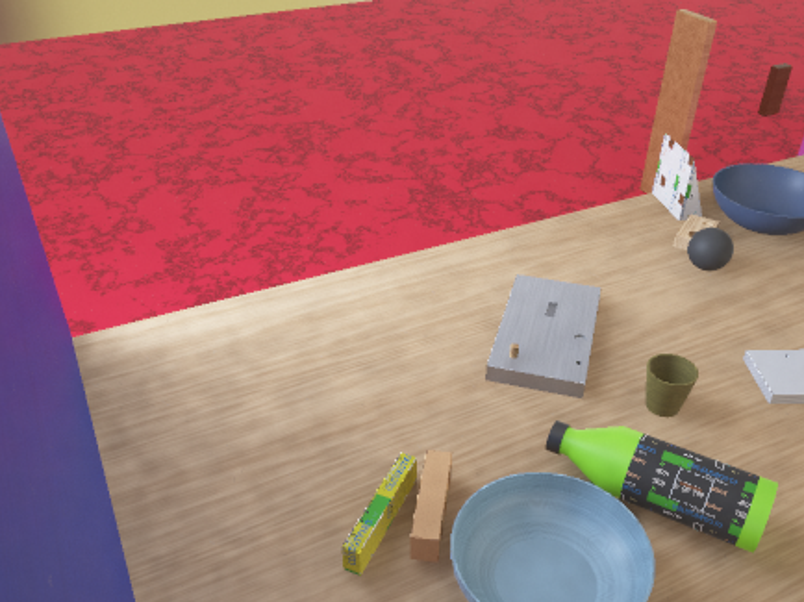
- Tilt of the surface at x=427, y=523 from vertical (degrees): 90
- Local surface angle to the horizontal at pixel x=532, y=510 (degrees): 37
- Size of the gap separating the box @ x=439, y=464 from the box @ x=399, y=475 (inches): 0.3
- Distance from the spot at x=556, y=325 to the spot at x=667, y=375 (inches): 5.5
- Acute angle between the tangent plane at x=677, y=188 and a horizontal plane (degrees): 89
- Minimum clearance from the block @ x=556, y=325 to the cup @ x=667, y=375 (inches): 2.4
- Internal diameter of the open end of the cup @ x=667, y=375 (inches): 1.8
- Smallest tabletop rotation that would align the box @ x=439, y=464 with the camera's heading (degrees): 9
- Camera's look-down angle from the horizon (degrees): 35
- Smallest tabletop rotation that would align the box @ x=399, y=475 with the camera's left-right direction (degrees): 66
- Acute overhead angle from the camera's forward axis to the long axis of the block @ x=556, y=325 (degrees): 16
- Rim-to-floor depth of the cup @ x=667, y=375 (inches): 1.9
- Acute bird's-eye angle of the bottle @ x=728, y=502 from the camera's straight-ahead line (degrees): 59
